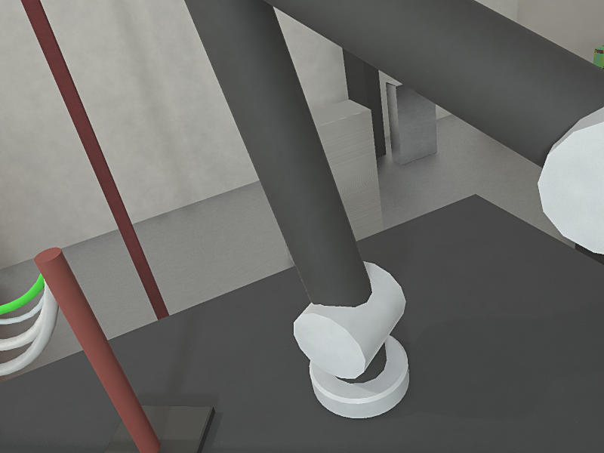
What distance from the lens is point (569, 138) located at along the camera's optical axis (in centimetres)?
31.0

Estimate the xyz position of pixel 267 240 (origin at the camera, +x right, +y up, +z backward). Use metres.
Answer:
(-0.177, -0.072, -2.605)

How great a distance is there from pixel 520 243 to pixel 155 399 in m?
0.63

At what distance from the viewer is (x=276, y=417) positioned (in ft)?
2.10

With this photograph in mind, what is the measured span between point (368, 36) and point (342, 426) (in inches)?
17.81

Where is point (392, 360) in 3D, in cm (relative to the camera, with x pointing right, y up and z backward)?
(11.4, -17.0, -64.0)

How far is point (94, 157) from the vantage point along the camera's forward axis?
1549 mm

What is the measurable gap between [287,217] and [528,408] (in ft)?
1.19

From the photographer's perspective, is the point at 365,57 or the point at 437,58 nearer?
the point at 437,58

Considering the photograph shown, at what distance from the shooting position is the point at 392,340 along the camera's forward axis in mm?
670

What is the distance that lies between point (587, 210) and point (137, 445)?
1.767ft

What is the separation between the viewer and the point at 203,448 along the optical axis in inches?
24.38

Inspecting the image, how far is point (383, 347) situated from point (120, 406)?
31.2 cm

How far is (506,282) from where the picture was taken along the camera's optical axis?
0.78m

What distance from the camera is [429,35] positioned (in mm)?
345

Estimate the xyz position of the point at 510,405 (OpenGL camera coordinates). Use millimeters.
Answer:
(246, -211, -598)

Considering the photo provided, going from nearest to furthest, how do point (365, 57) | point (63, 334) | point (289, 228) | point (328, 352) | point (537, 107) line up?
point (537, 107)
point (365, 57)
point (289, 228)
point (328, 352)
point (63, 334)

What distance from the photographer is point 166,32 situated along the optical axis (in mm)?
2643

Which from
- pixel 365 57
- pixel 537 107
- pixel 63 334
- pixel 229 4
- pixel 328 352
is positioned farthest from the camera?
pixel 63 334

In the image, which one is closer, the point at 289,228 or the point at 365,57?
the point at 365,57

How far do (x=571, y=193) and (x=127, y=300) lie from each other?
2301mm

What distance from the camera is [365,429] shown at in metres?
0.60
